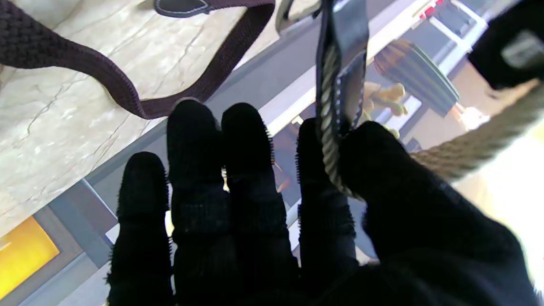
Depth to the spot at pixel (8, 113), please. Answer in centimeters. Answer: 17.1 cm, roughly.
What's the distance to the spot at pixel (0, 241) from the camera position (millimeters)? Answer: Depth: 311 mm.
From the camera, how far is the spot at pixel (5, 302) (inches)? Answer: Looks like 11.5 in.
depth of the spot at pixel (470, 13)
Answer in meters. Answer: Approximately 0.712 m.
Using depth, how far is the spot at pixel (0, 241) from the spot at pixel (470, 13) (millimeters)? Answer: That's roughly 1071 mm.
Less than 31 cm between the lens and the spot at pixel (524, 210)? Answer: No
